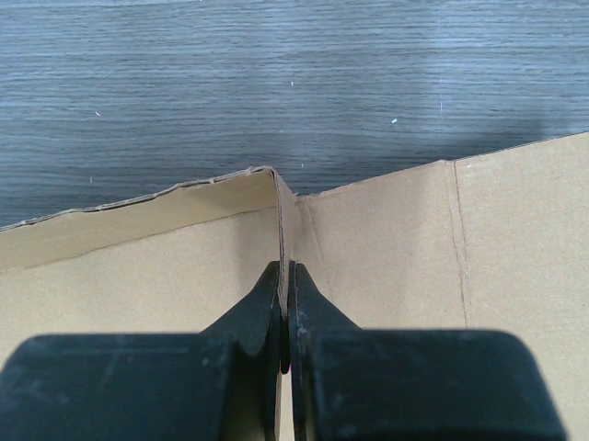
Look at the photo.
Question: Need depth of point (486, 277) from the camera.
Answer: 6.9 in

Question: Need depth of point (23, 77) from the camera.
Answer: 7.5 in

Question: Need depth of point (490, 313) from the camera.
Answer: 7.0 in

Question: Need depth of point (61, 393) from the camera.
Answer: 1.2 in

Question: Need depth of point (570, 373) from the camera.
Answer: 6.9 in

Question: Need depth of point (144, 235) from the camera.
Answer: 7.7 in

